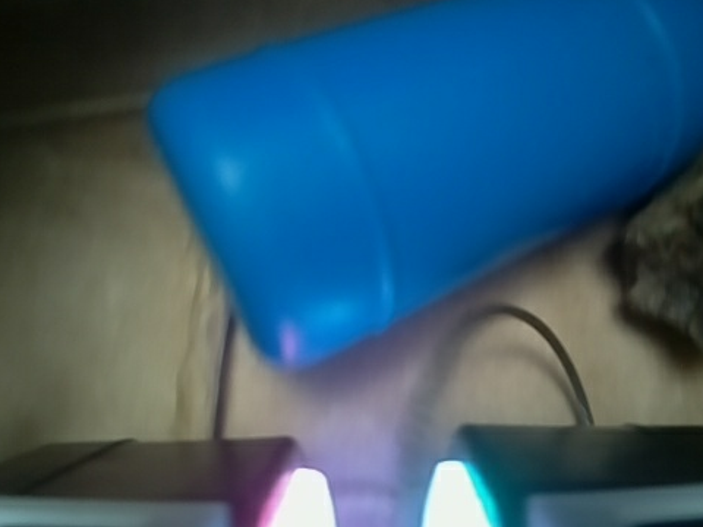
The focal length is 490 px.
**Question:** Estimate the distance that separates the spot at pixel <697, 249> and the spot at pixel <374, 422>.
A: 50 millimeters
B: 24 millimeters
**Answer:** A

**Question:** From the camera, how far is the spot at pixel <697, 249>?
A: 62 millimeters
B: 112 millimeters
**Answer:** A

**Question:** Can you measure the spot at pixel <530, 275> to the spot at pixel <431, 469>?
A: 33 millimeters
B: 9 millimeters
C: 17 millimeters
D: 4 millimeters
**Answer:** A

**Question:** depth from camera for the spot at pixel <431, 469>
A: 65 millimeters
B: 129 millimeters
**Answer:** A

**Question:** Judging from the image, how far is the spot at pixel <144, 321> from the spot at pixel <552, 390>?
A: 60 millimeters
B: 98 millimeters
C: 23 millimeters
D: 37 millimeters
**Answer:** A

